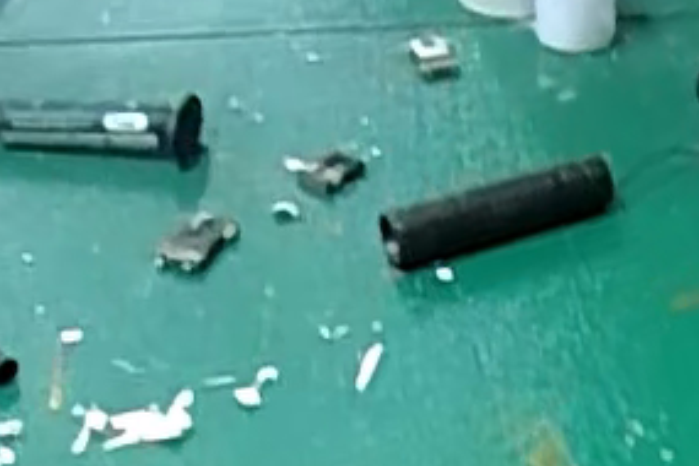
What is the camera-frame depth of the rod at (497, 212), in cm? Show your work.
Opposite edges: (383, 246), (615, 183)
True size across the line of sight ≈ 8.5 cm
Size in the image = √((615 - 383)² + (246 - 183)²) = 240 px
Focal length ≈ 1420 px
Depth = focal length × true size / size in the image = 1420 × 8.5 / 240 = 50.3 cm
